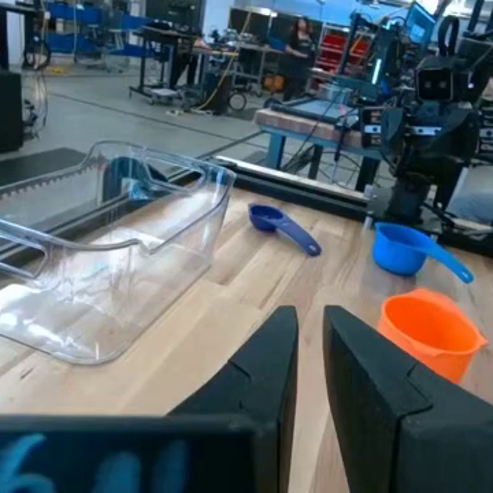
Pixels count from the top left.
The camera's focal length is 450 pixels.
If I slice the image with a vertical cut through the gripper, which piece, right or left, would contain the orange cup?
right

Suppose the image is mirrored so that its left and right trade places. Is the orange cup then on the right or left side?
left

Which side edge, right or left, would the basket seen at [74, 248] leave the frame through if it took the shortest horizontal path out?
left

